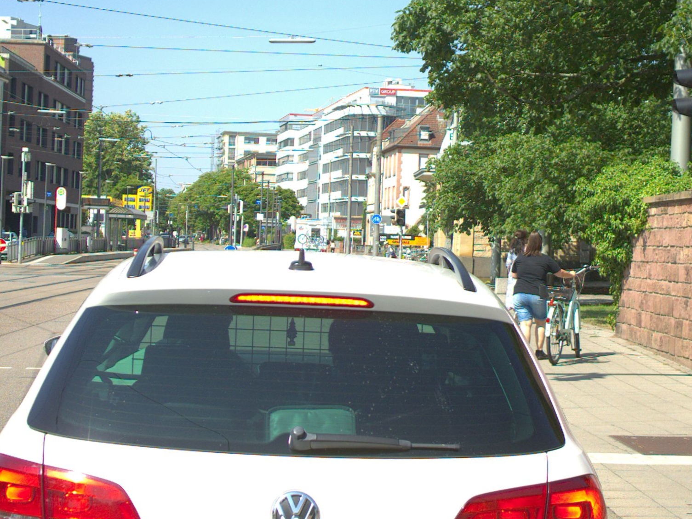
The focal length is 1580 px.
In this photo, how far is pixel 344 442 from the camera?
3769 millimetres

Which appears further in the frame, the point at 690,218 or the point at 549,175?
the point at 549,175

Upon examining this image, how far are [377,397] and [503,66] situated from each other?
26.4m

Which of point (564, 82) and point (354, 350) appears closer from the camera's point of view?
point (354, 350)

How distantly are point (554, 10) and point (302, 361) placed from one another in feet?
84.2

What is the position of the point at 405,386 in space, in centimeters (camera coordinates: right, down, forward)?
(14, 30, 376)

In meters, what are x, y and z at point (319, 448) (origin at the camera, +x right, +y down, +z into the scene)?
(-0.06, 0.46, 3.81)

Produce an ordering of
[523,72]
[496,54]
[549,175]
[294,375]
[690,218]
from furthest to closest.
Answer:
[549,175] > [523,72] > [496,54] > [690,218] > [294,375]

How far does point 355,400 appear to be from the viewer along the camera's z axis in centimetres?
384

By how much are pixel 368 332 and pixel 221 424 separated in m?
0.50

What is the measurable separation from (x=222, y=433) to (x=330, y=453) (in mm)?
269

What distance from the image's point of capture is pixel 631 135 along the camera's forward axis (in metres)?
40.8

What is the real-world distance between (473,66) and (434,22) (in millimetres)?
1110

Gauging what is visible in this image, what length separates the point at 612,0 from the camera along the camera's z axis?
23526 mm

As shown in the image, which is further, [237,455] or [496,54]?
[496,54]

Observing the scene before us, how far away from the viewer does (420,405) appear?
147 inches

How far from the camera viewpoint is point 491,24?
86.3ft

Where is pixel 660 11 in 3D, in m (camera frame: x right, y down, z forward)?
(5.20, -4.07, 26.06)

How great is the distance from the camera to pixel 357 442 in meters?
3.75

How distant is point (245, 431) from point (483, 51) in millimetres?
24813

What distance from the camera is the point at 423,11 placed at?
27825 millimetres

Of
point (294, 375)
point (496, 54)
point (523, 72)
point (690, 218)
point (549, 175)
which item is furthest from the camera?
point (549, 175)

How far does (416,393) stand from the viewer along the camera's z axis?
3835 millimetres
